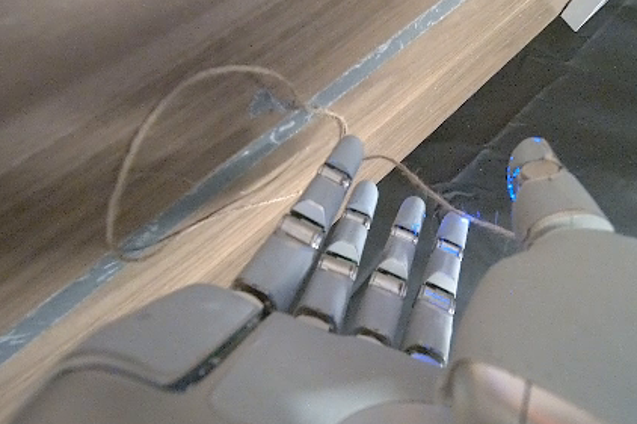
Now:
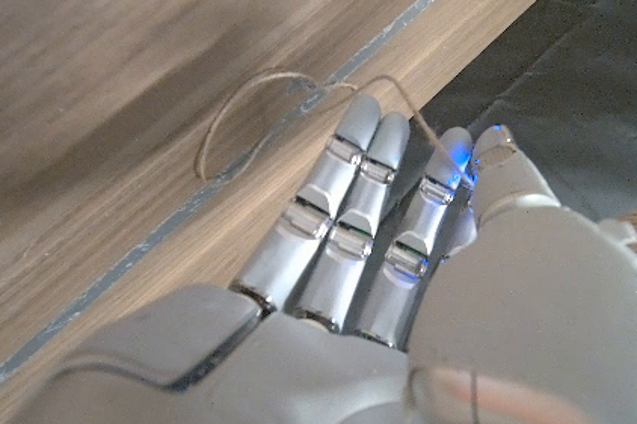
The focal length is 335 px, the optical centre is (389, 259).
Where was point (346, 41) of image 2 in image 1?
[334, 51]
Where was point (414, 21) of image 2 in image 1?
[410, 46]
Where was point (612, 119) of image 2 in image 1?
[600, 168]
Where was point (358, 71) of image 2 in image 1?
[345, 98]
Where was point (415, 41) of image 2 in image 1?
[409, 73]
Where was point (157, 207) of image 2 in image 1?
[37, 272]
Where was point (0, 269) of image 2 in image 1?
out of view
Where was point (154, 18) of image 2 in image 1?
out of view
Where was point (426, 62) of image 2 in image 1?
[417, 103]
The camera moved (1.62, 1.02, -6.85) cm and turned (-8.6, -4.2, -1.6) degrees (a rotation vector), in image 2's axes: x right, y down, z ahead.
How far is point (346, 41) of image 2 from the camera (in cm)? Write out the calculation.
Match in image 1: (334, 51)
Lens distortion: small, but non-square pixels can throw off triangulation
Estimated depth ~ 23.1 cm
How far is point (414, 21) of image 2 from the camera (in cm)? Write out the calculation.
Match in image 1: (410, 46)
Lens distortion: small, but non-square pixels can throw off triangulation
Estimated depth ~ 28.8 cm
